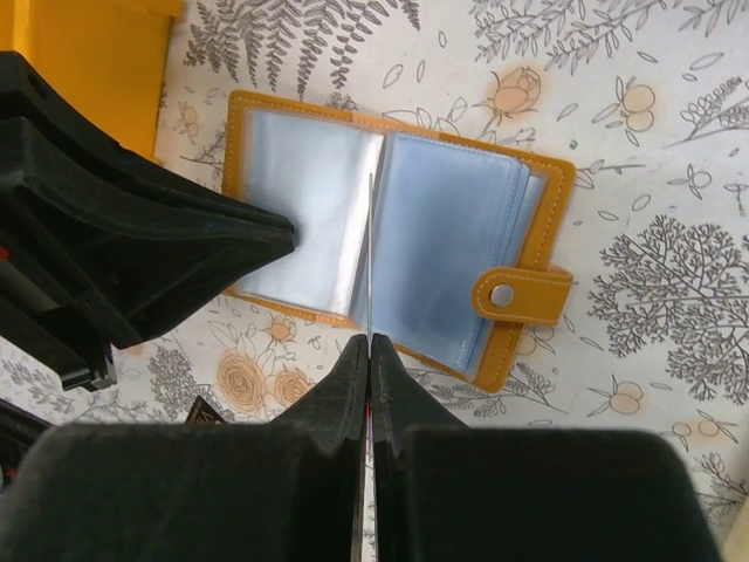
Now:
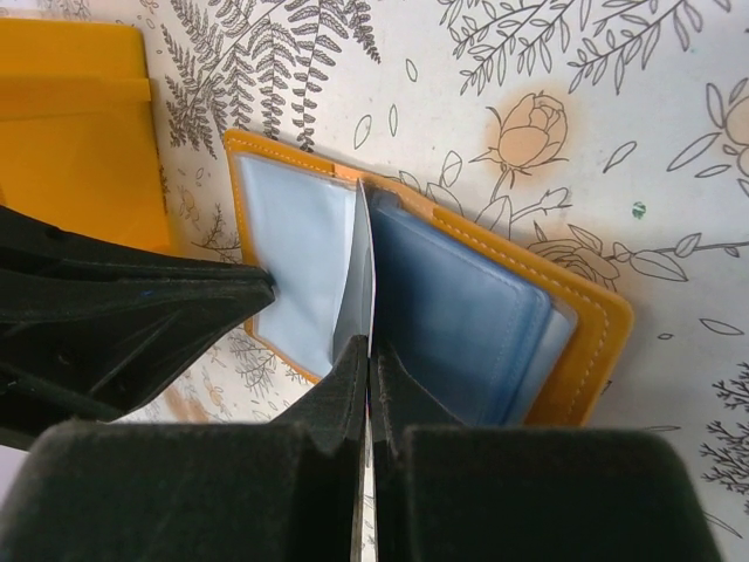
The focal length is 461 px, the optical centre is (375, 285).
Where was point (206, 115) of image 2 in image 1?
[237, 43]
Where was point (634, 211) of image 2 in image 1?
[571, 145]
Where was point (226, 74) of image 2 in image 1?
[271, 13]
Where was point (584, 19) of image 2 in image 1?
[560, 29]
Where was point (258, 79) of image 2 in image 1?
[304, 22]
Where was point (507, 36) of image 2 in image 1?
[512, 30]
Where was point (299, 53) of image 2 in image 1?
[350, 10]
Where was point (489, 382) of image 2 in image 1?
[470, 250]
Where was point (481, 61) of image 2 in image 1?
[493, 42]
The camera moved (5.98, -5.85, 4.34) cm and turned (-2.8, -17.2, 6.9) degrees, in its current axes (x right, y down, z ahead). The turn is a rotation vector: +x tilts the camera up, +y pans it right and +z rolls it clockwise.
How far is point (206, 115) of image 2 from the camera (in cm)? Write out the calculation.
In image 1: (237, 43)
Lens distortion: small
Corrected for the turn = (237, 43) rotated by (2.8, 17.2, -6.9) degrees = (349, 37)
Parallax in x = 349 - 206 = 143 px
Pixels from centre = 349 - 375 = -26 px
Depth = (focal length * move right - pixels from centre * move ahead) / parallax = (461 * 5.98 - (-26) * 4.34) / 143 = (2756.78 - (-112.84)) / 143 = 2869.62 / 143 = 20.1 cm
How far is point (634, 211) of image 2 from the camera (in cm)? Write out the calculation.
In image 1: (571, 145)
Lens distortion: small
Corrected for the turn = (571, 145) rotated by (2.8, 17.2, -6.9) degrees = (745, 52)
Parallax in y = 52 - 211 = -159 px
Pixels from centre = 52 - 285 = -233 px
Depth = (focal length * move down - pixels from centre * move ahead) / parallax = (461 * (-5.85) - (-233) * 4.34) / (-159) = (-2696.85 - (-1011.22)) / (-159) = -1685.63 / (-159) = 10.6 cm
